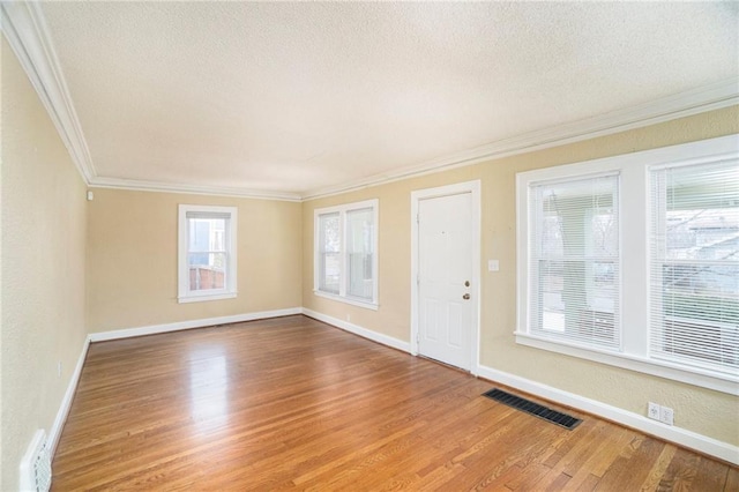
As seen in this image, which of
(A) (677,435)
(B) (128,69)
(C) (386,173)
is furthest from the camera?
(C) (386,173)

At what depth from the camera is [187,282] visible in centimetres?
599

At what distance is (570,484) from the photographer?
2.15 metres

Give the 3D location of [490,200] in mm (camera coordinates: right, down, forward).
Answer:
(1302, -492, 3750)

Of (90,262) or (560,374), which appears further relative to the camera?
(90,262)

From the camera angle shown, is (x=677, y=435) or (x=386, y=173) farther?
(x=386, y=173)

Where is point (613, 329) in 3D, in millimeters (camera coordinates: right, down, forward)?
(2019, 692, 2873)

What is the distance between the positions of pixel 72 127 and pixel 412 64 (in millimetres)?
2945

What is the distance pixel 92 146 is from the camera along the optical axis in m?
3.67

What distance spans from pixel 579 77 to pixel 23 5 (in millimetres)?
2919

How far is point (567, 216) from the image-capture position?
10.5 feet

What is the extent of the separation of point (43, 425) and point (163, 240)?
13.2 feet

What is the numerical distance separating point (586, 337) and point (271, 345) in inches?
154

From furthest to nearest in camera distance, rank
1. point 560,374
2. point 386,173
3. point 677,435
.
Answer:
1. point 386,173
2. point 560,374
3. point 677,435

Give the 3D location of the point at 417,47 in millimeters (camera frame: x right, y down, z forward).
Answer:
(259, -1072, 1882)

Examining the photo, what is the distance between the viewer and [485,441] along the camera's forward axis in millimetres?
2594

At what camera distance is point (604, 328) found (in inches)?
115

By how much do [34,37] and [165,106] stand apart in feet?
3.20

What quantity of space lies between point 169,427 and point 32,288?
4.89 ft

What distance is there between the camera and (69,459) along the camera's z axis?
7.76ft

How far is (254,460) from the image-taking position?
236 centimetres

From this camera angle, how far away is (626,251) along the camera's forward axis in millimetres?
2773

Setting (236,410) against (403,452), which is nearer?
(403,452)
